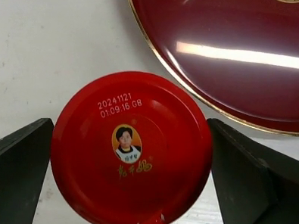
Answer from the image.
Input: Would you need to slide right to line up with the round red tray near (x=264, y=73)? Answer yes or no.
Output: Yes
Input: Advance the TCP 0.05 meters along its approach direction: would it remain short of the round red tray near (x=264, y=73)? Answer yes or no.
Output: Yes
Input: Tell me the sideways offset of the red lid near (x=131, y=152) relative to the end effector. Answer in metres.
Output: 0.002 meters right
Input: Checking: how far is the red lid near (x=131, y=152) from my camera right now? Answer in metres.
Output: 0.115 meters
